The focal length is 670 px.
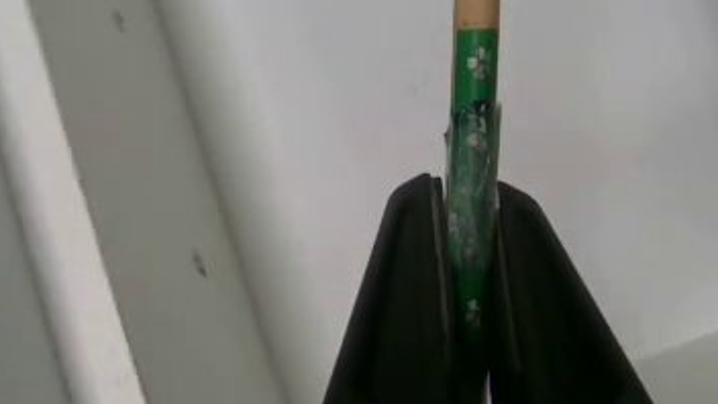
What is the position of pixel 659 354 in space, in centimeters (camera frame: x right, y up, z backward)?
(13.1, -6.6, -28.0)

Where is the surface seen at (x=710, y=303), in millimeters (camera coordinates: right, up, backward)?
(156, -45, -283)

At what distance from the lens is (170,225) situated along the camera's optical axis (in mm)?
238

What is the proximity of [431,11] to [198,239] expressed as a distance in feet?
0.502

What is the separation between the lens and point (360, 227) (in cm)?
30.7

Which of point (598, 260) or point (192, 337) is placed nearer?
point (192, 337)

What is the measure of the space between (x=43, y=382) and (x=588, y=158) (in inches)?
9.28

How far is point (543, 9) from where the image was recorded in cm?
31.4

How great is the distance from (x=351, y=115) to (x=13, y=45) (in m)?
0.158

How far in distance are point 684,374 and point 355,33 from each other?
208 millimetres

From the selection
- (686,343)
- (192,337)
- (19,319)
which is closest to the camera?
(19,319)

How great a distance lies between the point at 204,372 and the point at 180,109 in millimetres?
138

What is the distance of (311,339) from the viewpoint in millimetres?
302

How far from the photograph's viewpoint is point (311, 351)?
30.1 centimetres

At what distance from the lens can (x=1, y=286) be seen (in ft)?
0.520

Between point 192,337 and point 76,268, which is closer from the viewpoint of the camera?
point 76,268

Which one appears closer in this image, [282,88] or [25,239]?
[25,239]

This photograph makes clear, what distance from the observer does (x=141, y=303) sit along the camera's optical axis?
0.191m

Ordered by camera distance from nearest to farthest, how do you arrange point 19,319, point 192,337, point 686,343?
1. point 19,319
2. point 192,337
3. point 686,343

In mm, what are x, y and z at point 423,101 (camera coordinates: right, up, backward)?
(30, 47, -313)

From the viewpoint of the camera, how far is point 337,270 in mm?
305

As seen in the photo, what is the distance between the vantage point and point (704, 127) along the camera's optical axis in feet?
0.977
